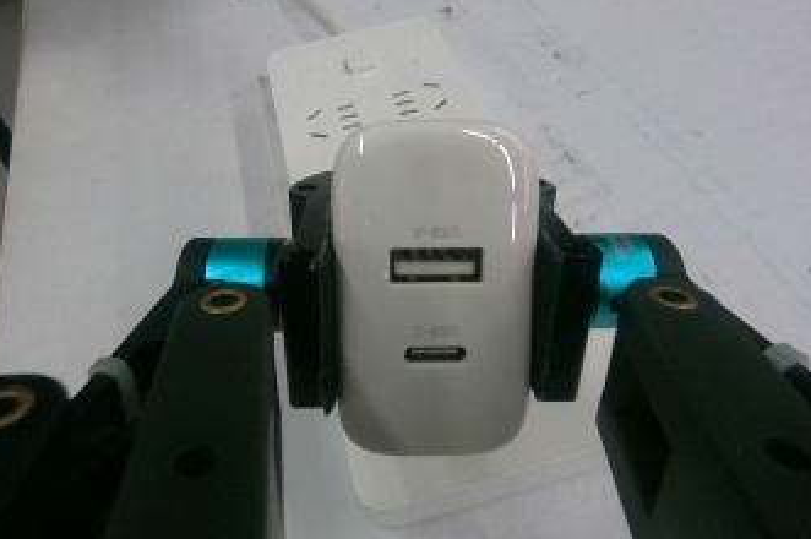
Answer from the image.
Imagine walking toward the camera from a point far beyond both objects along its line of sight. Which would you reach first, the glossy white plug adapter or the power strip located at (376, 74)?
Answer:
The power strip.
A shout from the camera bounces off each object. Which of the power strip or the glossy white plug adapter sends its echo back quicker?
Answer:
The glossy white plug adapter.
